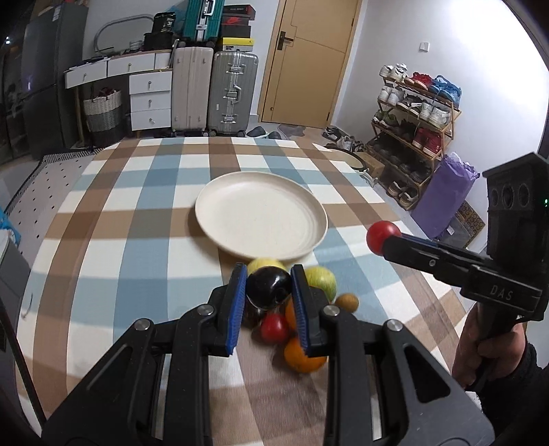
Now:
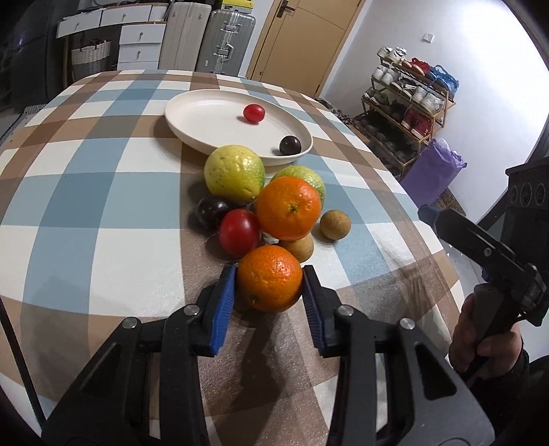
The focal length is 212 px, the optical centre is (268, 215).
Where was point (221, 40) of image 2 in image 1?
[228, 83]
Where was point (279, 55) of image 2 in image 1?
[286, 88]
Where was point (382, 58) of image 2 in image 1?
[384, 78]
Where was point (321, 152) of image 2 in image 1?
[336, 221]
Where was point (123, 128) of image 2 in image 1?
[159, 225]
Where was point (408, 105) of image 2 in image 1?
[416, 123]
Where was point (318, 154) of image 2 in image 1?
[333, 226]
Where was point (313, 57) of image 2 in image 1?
[318, 86]
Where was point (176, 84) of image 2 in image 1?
[196, 159]
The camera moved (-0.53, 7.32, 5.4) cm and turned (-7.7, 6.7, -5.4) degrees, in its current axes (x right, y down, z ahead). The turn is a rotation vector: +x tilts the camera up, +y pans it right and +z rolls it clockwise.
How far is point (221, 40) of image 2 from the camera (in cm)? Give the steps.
Same point in image 1: (228, 83)
Lens distortion: too large to triangulate
Estimated depth ≈ 114.1 cm
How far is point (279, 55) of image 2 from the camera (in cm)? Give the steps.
Same point in image 1: (286, 88)
Lens distortion: too large to triangulate
Estimated depth ≈ 179.3 cm
